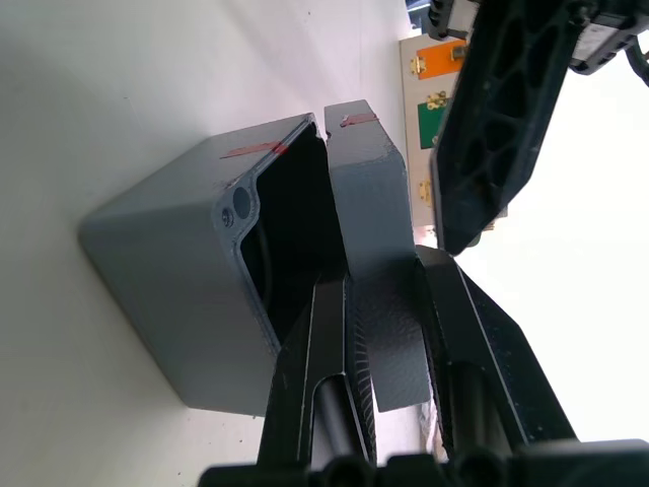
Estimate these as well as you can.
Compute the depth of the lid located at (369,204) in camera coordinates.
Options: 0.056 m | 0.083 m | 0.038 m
0.083 m
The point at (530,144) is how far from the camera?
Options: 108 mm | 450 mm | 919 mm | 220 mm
108 mm
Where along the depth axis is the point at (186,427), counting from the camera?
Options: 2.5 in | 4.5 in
4.5 in
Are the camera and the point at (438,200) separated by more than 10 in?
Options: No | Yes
No
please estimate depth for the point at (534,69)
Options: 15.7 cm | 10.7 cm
10.7 cm
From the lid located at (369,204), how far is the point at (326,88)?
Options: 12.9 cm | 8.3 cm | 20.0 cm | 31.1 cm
20.0 cm
